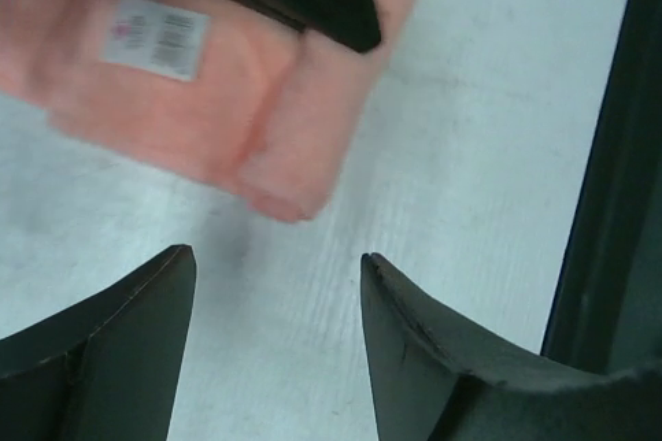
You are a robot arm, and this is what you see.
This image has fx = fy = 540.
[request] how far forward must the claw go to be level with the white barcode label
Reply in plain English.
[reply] 10.9 centimetres along the approach axis.
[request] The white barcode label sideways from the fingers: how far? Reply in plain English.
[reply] For the white barcode label: 5.3 centimetres to the left.
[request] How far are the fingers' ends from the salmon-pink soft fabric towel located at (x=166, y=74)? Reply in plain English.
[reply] It's 11.1 centimetres.
